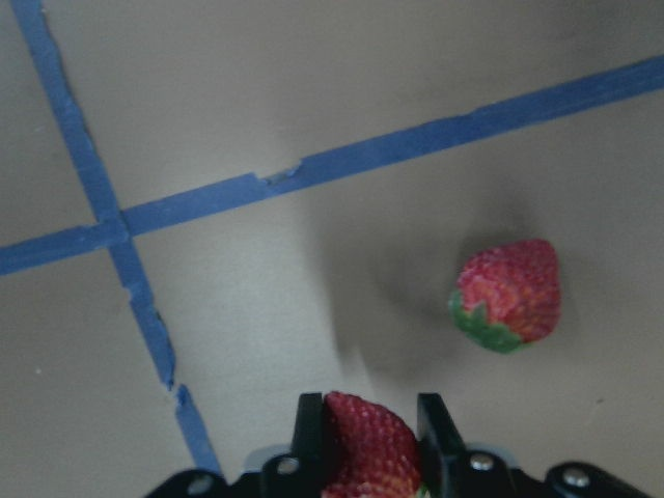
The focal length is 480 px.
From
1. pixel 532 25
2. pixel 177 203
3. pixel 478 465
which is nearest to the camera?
pixel 478 465

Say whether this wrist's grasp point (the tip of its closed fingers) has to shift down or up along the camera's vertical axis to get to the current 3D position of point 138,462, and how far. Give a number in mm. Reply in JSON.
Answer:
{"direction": "down", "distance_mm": 34}

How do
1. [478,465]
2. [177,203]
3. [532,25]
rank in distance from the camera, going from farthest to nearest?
[177,203]
[532,25]
[478,465]

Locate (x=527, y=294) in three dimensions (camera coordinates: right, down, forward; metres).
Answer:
(0.067, 0.015, 0.167)

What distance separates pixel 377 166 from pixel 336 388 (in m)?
0.089

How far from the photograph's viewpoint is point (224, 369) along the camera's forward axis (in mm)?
194

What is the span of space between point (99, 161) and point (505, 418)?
0.600ft

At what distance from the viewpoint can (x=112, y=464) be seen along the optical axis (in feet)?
0.692

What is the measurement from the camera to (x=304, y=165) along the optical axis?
170mm

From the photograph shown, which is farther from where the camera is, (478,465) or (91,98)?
(91,98)

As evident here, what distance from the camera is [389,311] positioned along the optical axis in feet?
0.595

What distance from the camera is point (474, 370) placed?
0.604ft

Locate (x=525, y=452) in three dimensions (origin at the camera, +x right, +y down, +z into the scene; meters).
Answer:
(0.076, 0.080, 0.191)

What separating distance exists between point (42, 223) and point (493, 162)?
0.556ft

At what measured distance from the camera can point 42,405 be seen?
20.7 cm

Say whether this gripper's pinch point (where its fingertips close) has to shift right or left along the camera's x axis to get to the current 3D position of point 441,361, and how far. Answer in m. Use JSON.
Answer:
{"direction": "right", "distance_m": 0.029}

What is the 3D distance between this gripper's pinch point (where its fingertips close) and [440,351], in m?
0.041

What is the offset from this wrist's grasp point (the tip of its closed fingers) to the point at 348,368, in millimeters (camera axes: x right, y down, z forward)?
(-6, -11, 29)

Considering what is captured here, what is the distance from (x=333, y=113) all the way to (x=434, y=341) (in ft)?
0.301

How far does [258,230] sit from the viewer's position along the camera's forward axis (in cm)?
17.8

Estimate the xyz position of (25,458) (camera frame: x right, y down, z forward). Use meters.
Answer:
(-0.139, 0.093, 0.215)

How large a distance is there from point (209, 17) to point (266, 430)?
0.518 ft

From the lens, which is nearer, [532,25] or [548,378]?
[532,25]

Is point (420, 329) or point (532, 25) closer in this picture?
point (532, 25)

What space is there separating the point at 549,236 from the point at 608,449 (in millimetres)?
91

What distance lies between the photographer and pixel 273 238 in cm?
17.8

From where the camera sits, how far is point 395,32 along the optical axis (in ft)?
0.512
